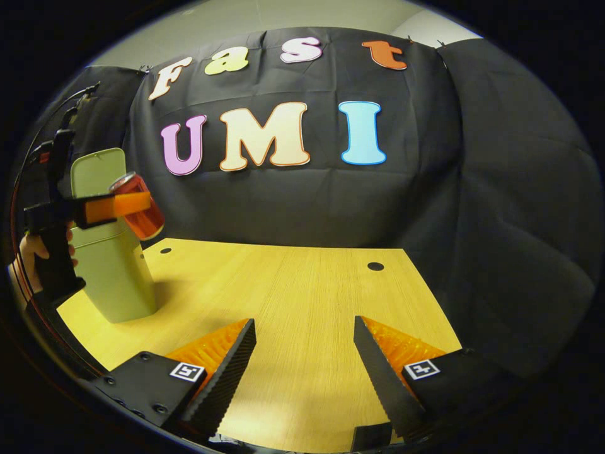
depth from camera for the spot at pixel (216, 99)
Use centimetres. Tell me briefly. Looks like 67.1 centimetres.
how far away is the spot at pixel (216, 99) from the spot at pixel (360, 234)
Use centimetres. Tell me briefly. Somewhere around 88.3 centimetres.
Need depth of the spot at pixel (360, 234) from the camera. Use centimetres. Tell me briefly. Depth: 77.0 centimetres.
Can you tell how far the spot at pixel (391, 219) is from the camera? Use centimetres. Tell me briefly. Somewhere near 74.0 centimetres.
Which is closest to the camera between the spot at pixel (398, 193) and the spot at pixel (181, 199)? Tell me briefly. The spot at pixel (398, 193), it seems.
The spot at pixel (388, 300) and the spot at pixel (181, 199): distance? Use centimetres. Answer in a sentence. The distance is about 91.9 centimetres.
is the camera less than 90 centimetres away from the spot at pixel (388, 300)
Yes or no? yes
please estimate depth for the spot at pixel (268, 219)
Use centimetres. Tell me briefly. About 79.9 centimetres from the camera.
